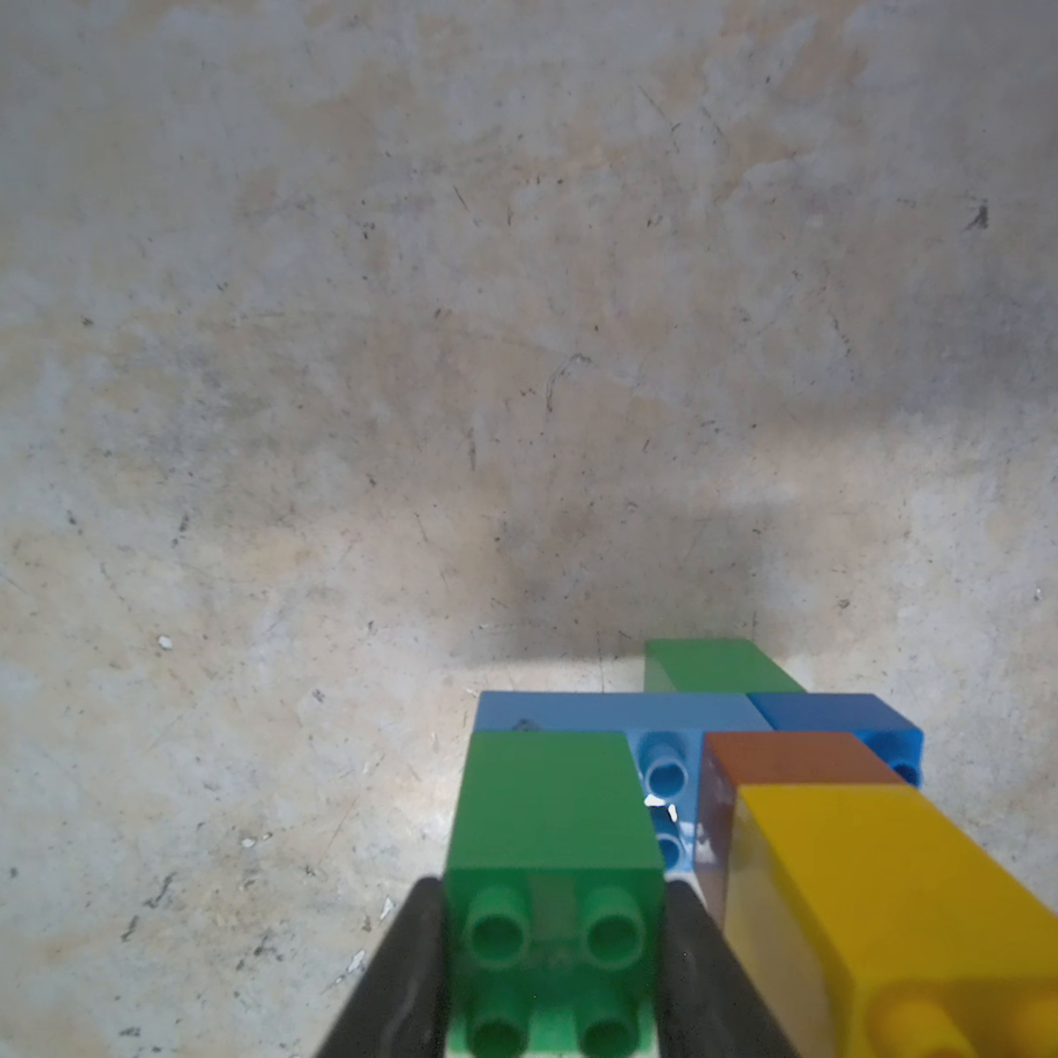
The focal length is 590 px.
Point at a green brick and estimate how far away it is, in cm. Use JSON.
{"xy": [553, 865], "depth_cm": 7.5}
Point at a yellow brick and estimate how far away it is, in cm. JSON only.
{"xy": [899, 953], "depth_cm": 6.7}
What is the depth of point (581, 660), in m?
0.175
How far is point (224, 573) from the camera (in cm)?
16.7
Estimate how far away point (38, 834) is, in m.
0.180
